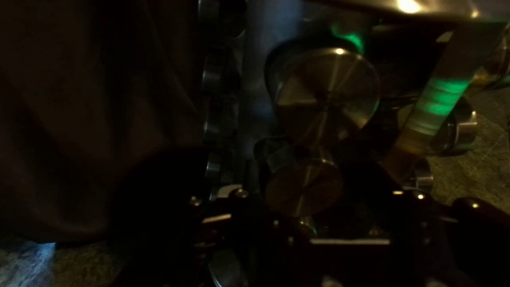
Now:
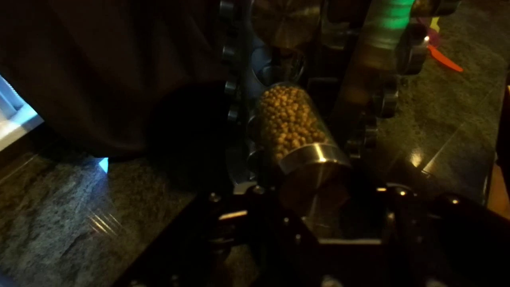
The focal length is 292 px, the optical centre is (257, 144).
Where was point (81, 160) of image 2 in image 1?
[20, 244]
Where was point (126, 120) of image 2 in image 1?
[85, 195]
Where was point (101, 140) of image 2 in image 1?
[48, 222]
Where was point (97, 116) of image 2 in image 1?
[46, 192]
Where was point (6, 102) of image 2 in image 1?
out of view
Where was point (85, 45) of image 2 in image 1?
[40, 106]
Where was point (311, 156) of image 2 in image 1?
moved
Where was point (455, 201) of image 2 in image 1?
on the gripper
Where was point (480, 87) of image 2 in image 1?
[486, 161]
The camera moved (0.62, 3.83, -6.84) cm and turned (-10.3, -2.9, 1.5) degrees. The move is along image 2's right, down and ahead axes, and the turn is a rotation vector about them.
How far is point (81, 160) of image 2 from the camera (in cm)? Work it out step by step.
In image 1: (20, 244)
Lens distortion: small
Corrected for the turn = (20, 244) rotated by (10.3, 2.9, -1.5) degrees = (55, 191)
Shift in y = 191 - 160 = 31 px
Pixels from centre = 191 - 144 = 47 px
Depth = (focal length * move down - pixels from centre * move ahead) / shift = (292 * 3.83 - 47 * (-6.84)) / 31 = (1118.36 - (-321.48)) / 31 = 1439.84 / 31 = 46.4 cm
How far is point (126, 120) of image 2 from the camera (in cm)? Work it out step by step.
In image 1: (85, 195)
Lens distortion: small
Corrected for the turn = (85, 195) rotated by (10.3, 2.9, -1.5) degrees = (108, 145)
Shift in y = 145 - 120 = 25 px
Pixels from centre = 145 - 144 = 1 px
Depth = (focal length * move down - pixels from centre * move ahead) / shift = (292 * 3.83 - 1 * (-6.84)) / 25 = (1118.36 - (-6.84)) / 25 = 1125.2 / 25 = 45.0 cm
